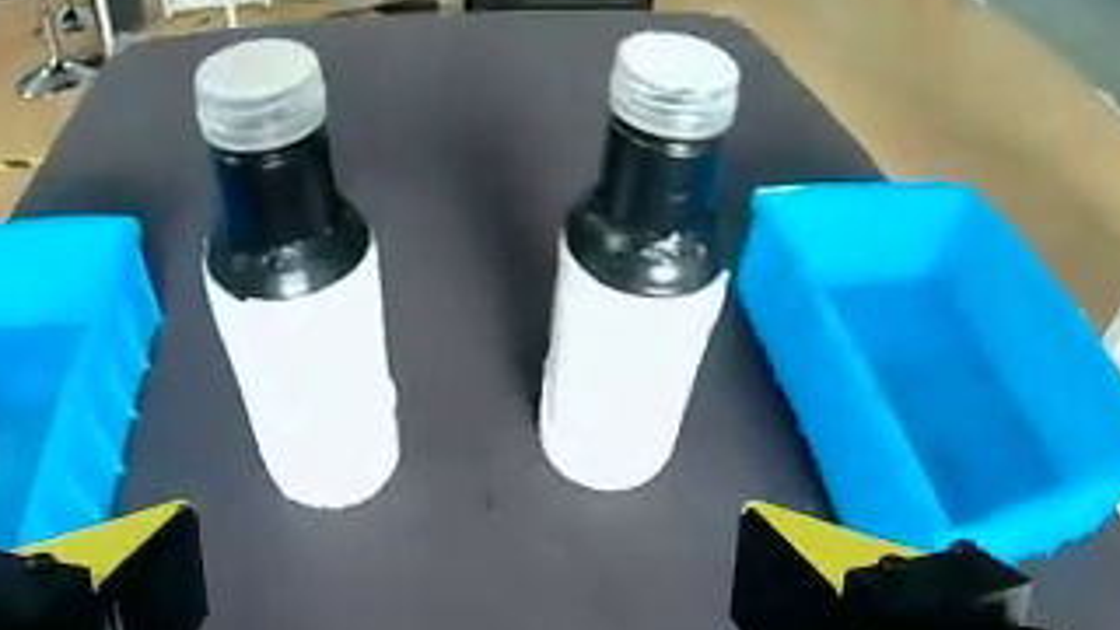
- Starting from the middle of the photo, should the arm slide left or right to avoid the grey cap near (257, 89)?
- right
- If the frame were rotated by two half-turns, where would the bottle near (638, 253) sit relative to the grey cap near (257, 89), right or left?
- right
